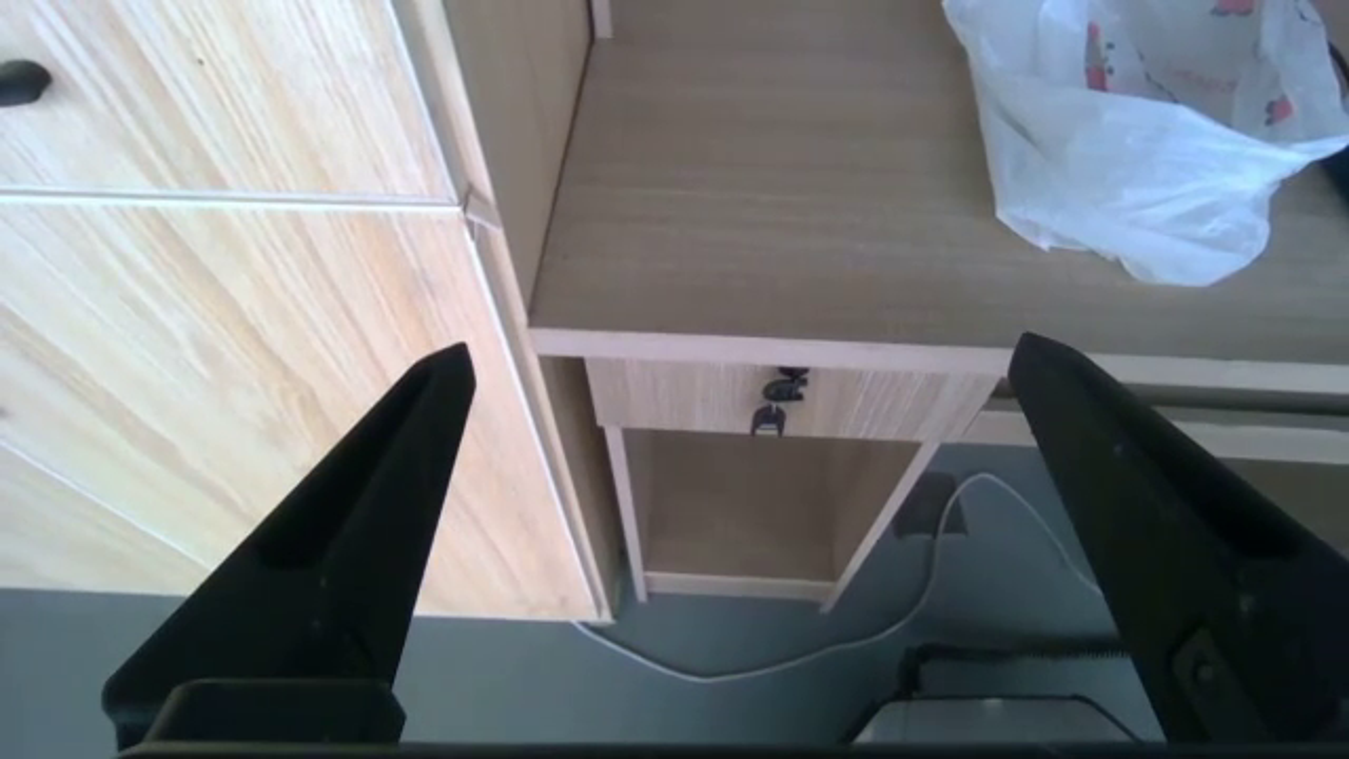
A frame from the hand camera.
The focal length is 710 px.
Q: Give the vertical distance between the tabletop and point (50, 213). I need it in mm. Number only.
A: 92
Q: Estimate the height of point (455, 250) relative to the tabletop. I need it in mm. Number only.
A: 77
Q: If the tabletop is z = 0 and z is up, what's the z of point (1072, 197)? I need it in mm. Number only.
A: 45
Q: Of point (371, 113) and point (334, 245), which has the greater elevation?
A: point (371, 113)
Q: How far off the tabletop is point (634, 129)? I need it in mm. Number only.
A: 0
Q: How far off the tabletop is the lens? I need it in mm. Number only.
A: 334
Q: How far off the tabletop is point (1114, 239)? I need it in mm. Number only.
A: 37
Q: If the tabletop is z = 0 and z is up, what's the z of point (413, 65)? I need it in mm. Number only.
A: 176
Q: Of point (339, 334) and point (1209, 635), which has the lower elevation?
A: point (339, 334)
